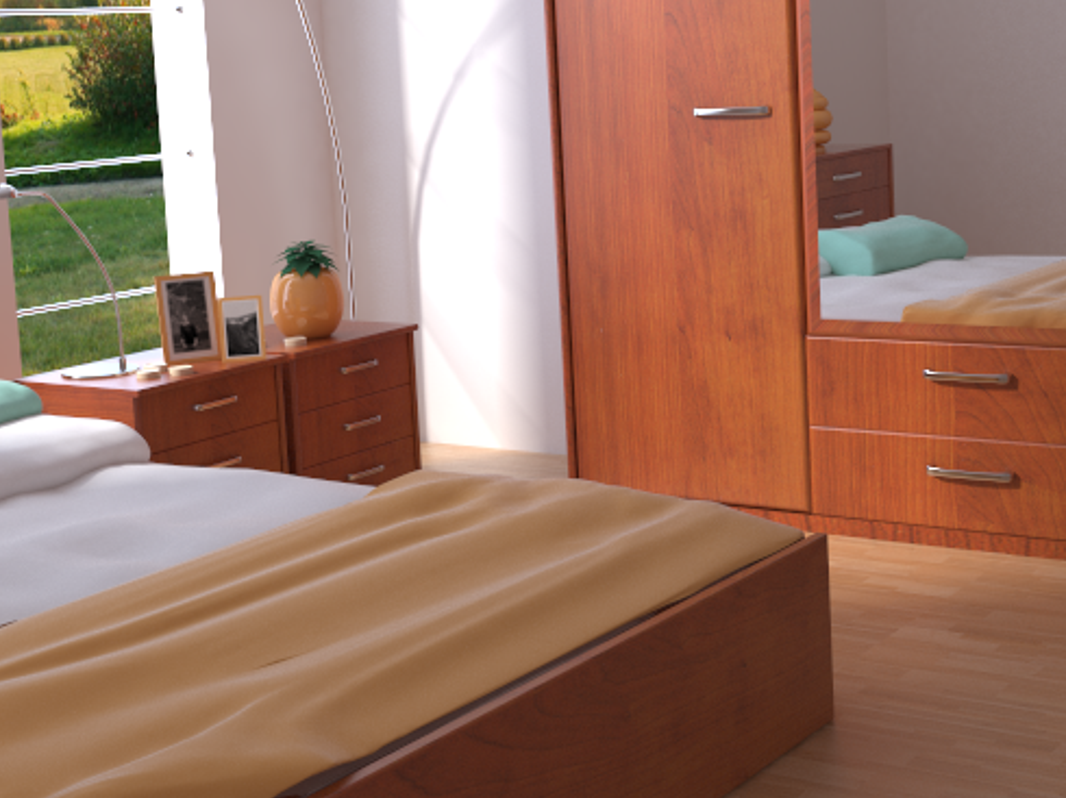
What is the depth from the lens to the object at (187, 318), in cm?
415.9
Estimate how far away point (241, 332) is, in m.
4.128
